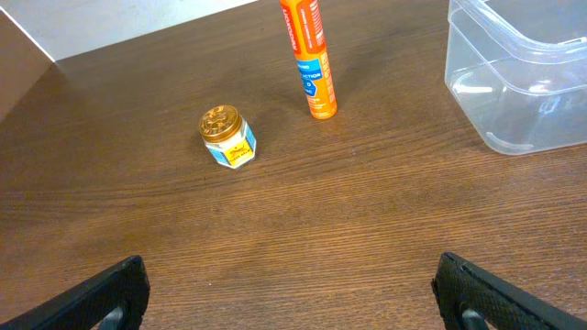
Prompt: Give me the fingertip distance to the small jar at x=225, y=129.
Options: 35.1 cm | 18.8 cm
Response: 18.8 cm

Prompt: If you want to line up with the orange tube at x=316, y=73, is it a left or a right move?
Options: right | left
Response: right

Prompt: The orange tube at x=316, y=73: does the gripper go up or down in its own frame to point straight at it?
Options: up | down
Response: up

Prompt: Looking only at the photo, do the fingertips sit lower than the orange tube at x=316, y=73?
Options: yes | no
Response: yes

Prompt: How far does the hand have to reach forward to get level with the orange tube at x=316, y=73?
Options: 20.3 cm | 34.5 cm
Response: 20.3 cm

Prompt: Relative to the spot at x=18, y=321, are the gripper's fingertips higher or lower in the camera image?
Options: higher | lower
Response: higher

